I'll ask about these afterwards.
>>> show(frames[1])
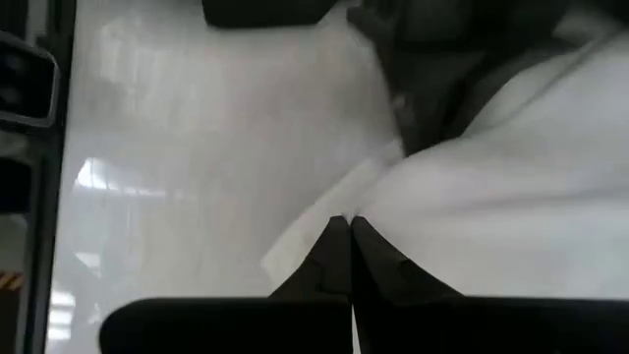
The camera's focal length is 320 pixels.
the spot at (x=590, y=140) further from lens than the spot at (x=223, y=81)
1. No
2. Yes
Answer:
1
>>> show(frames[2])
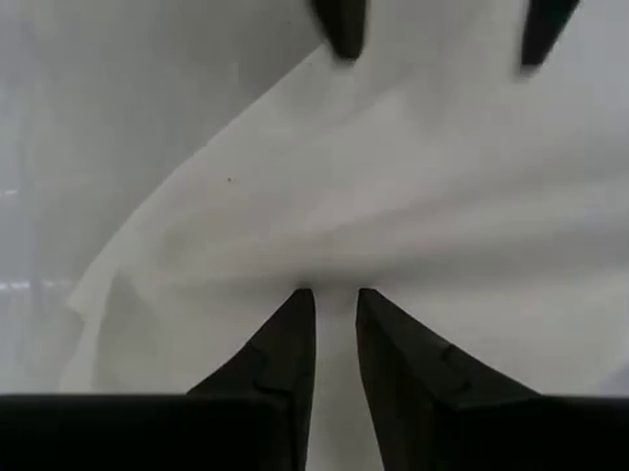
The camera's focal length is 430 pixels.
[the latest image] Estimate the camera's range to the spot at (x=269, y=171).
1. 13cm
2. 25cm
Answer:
1
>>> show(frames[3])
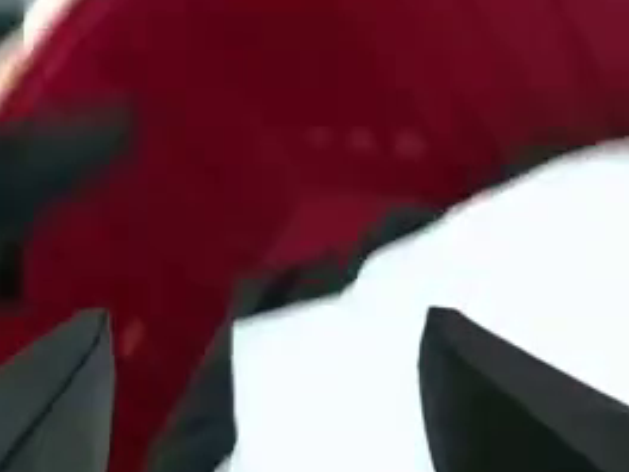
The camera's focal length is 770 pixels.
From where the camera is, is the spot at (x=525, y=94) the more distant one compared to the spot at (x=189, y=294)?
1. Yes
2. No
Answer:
2
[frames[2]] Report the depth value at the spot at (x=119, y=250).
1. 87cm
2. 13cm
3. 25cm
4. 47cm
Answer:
2
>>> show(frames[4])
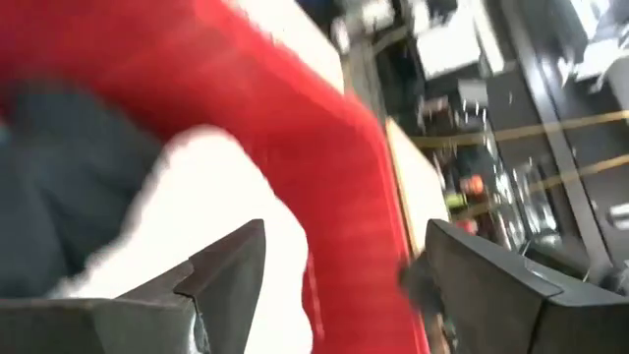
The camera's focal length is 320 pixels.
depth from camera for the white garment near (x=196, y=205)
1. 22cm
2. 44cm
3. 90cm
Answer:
1
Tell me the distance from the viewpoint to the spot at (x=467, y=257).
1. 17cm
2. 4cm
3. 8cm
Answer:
3
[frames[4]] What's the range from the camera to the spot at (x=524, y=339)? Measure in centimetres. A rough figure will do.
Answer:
6cm
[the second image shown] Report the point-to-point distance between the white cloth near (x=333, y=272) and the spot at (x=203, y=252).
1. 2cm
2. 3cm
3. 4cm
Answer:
3
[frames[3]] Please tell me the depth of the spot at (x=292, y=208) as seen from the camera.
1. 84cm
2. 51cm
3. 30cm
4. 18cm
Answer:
2
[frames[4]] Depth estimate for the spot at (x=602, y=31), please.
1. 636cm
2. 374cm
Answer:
2
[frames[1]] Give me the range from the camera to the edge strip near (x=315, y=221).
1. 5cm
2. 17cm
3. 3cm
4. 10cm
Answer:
2
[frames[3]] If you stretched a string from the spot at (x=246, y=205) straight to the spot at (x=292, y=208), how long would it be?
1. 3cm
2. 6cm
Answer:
1
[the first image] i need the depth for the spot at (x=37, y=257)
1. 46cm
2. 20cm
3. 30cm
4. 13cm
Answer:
2
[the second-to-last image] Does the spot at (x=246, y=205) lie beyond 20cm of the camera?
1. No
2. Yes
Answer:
2
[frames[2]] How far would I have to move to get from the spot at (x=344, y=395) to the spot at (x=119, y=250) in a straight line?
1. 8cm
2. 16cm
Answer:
1
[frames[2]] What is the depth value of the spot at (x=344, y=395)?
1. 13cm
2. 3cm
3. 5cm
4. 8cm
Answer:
1
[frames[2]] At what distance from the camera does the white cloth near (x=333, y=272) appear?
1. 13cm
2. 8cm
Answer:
1
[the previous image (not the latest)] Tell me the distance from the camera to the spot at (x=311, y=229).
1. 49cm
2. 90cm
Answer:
1
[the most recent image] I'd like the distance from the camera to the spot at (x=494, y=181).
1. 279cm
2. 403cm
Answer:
2
